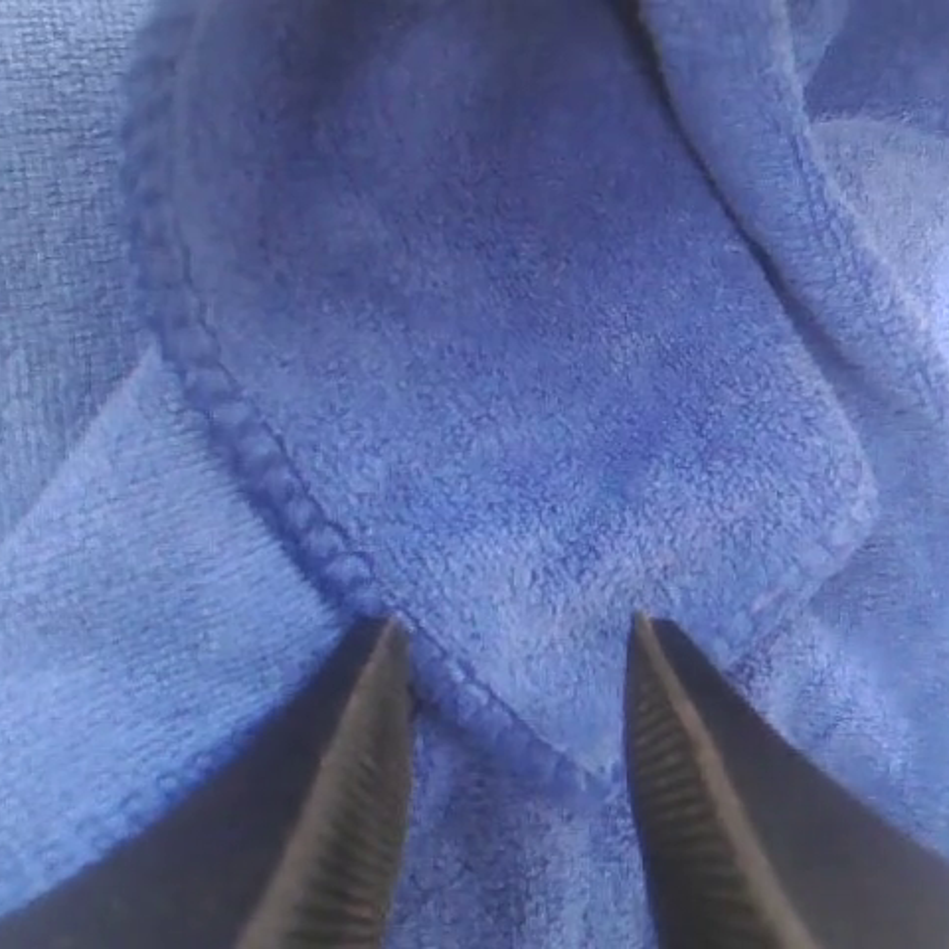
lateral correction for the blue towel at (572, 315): Right.
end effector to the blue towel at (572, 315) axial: 53 millimetres.
